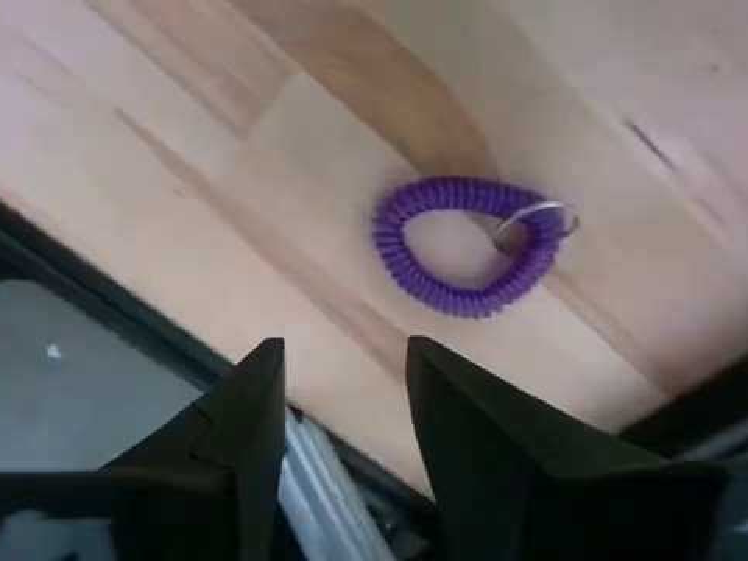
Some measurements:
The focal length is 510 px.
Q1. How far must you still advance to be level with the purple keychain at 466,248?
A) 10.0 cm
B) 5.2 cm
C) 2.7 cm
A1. B

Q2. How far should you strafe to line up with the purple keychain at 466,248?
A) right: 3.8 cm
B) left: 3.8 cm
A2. A

